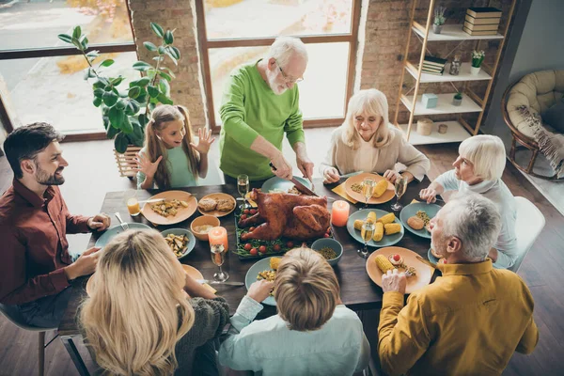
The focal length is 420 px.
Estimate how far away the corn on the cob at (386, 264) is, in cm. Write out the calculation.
Edge pixels: (377, 255), (391, 270)
Physical span ≈ 9.8 cm
Apparent span = √((391 - 377)² + (270 - 255)²) = 21 px
Distance = focal length × physical span / apparent span = 420 × 9.8 / 21 = 196.0 cm
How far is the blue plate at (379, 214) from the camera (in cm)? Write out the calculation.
Edge pixels: (346, 228), (404, 228)
Physical span ≈ 30.9 cm
Apparent span = 404 - 346 = 58 px
Distance = focal length × physical span / apparent span = 420 × 30.9 / 58 = 223.8 cm
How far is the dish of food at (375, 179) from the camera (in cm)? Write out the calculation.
Edge pixels: (343, 185), (395, 192)
Physical span ≈ 31.7 cm
Apparent span = √((395 - 343)² + (192 - 185)²) = 52 px
Distance = focal length × physical span / apparent span = 420 × 31.7 / 52 = 256.0 cm
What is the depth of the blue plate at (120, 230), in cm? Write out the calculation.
Edge pixels: (94, 245), (146, 224)
Physical span ≈ 30.1 cm
Apparent span = √((146 - 94)² + (245 - 224)²) = 56 px
Distance = focal length × physical span / apparent span = 420 × 30.1 / 56 = 225.8 cm
